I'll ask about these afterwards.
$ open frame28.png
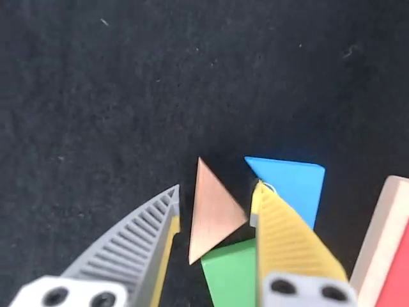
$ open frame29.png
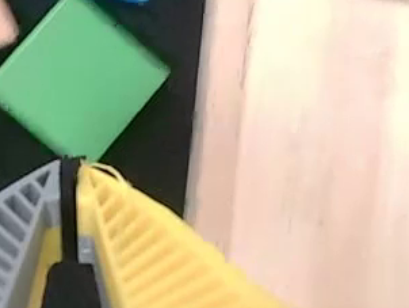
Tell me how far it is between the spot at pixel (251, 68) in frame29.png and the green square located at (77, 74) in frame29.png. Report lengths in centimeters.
I'd say 5.0 cm.
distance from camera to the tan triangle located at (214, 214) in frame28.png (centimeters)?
11.9 cm from the camera.
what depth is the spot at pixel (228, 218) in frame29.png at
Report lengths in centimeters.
It's about 17.5 cm away.
